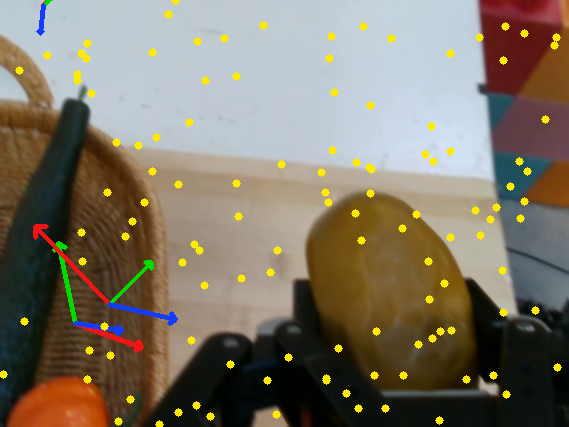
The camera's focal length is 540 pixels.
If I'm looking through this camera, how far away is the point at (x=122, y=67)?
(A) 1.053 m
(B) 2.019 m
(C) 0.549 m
C
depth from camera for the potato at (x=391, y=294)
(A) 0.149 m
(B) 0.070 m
A
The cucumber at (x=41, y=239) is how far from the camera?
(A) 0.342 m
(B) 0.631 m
A
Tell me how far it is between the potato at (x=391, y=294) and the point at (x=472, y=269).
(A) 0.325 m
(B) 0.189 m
A
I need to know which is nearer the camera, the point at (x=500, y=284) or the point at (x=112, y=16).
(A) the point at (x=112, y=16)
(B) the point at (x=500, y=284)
B
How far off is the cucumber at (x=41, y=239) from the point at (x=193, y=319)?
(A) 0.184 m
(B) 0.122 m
B
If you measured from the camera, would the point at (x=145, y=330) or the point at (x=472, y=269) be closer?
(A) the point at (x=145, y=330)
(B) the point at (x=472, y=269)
A
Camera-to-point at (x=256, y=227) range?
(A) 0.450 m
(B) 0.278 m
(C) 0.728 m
A
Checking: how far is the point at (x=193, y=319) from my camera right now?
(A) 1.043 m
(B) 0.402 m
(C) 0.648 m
B
